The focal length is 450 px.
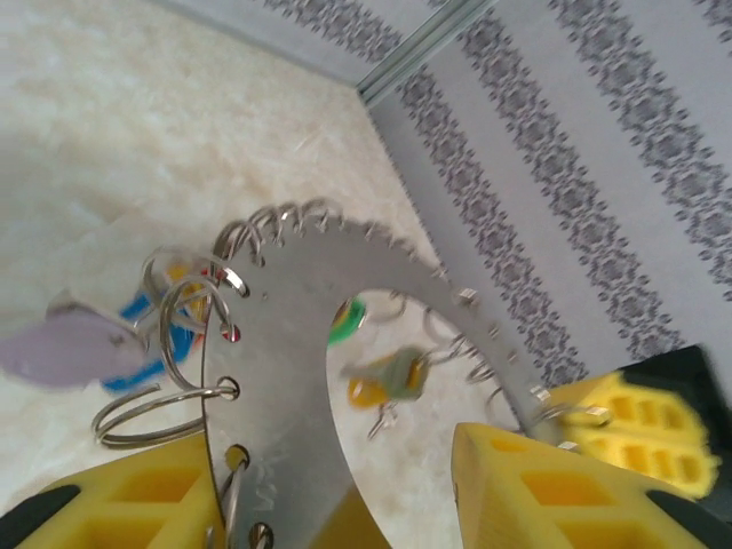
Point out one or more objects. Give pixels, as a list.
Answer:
- yellow-tagged key (383, 383)

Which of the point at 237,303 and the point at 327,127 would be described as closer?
the point at 237,303

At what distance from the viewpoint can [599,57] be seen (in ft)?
2.082

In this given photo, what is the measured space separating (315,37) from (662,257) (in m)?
0.589

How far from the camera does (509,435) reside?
0.083 metres

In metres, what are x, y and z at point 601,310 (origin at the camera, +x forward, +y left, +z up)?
(0.663, -0.360, -0.048)

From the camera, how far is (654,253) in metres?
0.618

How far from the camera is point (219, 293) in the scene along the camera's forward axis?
0.088m

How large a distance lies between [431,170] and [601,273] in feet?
1.058

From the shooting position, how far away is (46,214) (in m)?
0.288

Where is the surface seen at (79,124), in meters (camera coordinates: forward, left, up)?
(0.336, 0.210, 0.116)

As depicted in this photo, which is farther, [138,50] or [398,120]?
[398,120]

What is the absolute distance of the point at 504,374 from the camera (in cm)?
16.9

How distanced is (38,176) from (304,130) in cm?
34.5

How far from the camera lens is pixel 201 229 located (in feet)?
1.249

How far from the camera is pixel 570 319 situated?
0.689 m

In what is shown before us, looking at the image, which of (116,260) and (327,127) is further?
(327,127)

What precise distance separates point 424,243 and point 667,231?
0.333 meters
